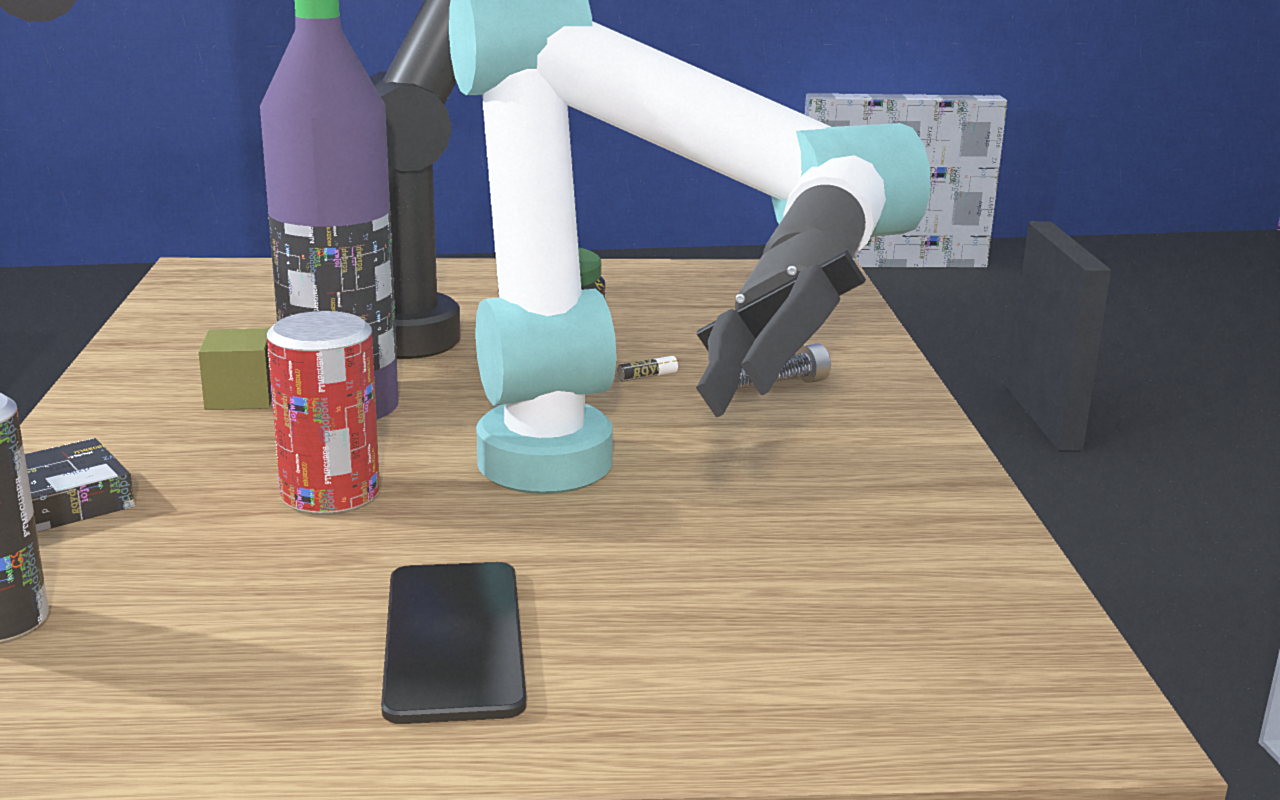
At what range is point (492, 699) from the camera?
28.82 inches

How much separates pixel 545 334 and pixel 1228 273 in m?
3.208

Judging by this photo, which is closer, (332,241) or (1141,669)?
(1141,669)

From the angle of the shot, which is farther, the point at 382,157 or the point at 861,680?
the point at 382,157

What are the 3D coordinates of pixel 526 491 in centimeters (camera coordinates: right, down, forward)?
(-7.8, 6.2, 97.0)

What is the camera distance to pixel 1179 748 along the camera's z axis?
721 mm

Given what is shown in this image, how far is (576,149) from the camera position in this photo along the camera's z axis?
366.0 centimetres

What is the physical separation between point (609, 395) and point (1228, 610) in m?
1.366

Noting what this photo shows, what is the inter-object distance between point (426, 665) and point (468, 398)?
393 mm

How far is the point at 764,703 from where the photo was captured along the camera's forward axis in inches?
29.48

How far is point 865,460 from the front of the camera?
1.035m

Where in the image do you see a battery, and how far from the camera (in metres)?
(647,368), 1.167 metres

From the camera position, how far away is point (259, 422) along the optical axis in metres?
1.072

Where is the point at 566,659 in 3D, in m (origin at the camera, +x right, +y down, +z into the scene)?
(-0.041, 0.143, 0.783)

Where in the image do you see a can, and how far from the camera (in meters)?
[324,411], 0.903 meters

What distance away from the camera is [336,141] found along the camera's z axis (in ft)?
3.244

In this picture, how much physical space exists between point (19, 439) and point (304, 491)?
0.203 meters

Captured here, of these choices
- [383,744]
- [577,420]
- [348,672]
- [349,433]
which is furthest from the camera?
[577,420]

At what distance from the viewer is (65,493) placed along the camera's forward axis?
906mm
